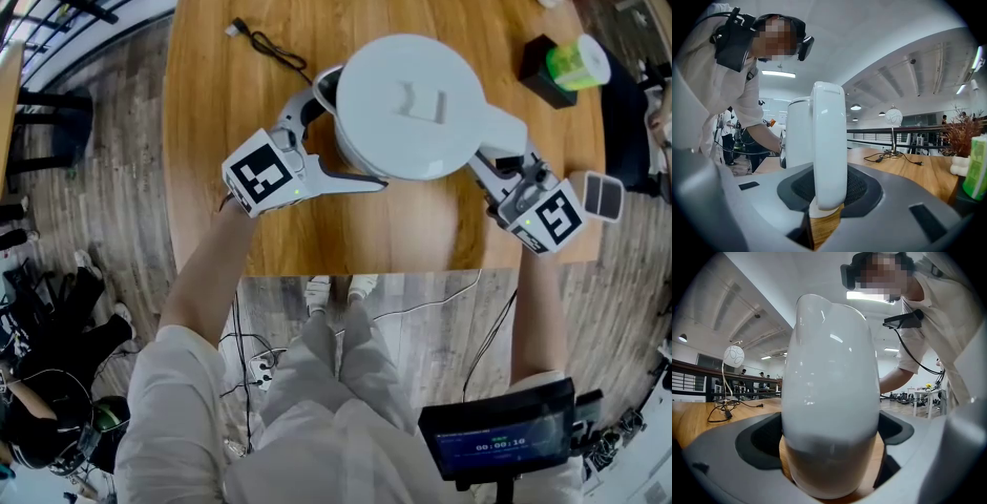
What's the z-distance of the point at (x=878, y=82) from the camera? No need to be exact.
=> It's about 10 feet away.
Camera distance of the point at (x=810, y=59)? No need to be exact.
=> 7 feet.
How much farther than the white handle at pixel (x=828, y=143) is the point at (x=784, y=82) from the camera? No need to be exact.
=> I'd say 9 feet.
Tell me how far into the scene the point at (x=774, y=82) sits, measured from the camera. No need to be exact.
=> Roughly 9 feet.
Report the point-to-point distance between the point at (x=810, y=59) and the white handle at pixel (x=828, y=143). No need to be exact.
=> My estimate is 11 feet.
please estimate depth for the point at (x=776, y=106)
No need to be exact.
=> The camera is 10 feet from the point at (x=776, y=106).
